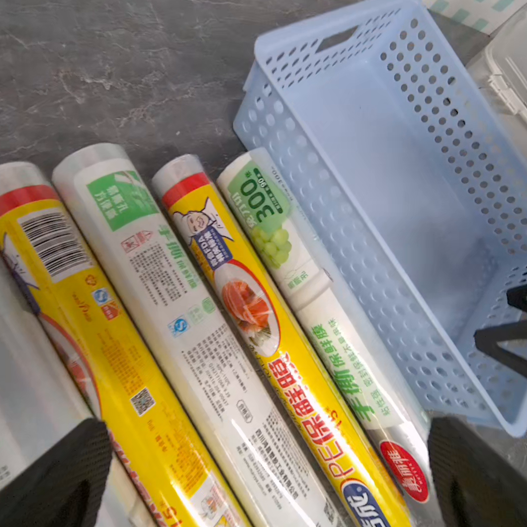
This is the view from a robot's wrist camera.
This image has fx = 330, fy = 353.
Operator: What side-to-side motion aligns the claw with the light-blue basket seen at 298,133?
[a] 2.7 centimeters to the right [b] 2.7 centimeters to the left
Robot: [a]
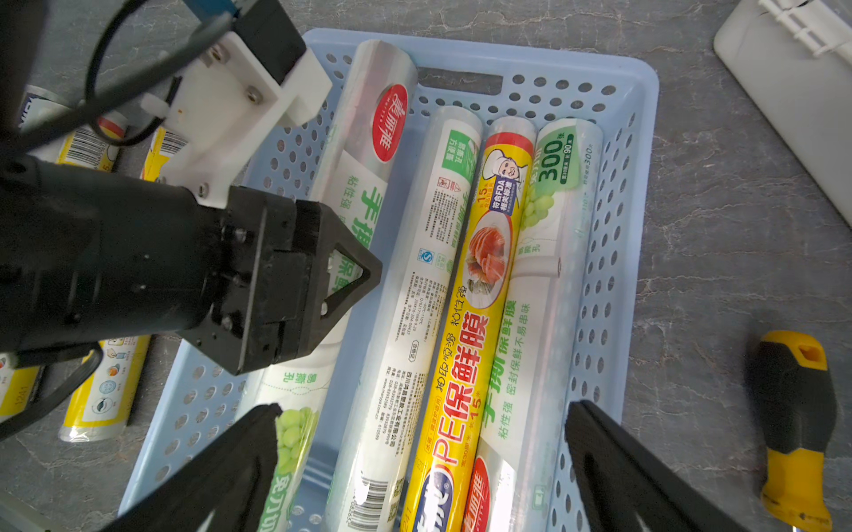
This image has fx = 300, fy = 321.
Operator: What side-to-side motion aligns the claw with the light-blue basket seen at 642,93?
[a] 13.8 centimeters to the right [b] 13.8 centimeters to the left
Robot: [a]
